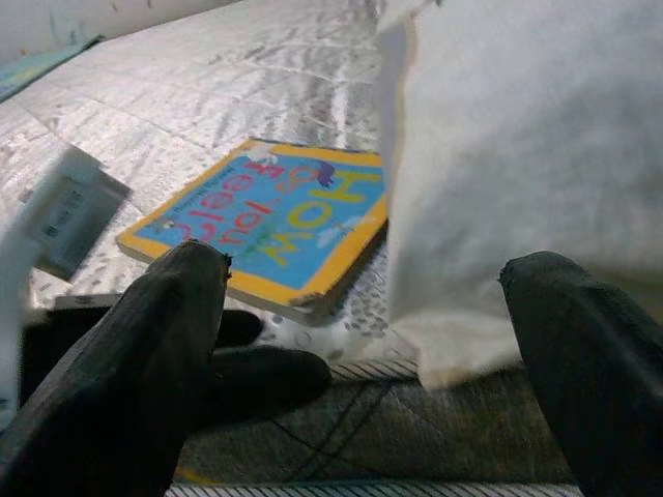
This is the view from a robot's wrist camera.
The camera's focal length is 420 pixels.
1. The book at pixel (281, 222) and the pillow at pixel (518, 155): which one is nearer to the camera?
pillow
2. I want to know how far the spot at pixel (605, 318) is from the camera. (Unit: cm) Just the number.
6.8
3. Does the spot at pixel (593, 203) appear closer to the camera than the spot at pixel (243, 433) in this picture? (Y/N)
Y
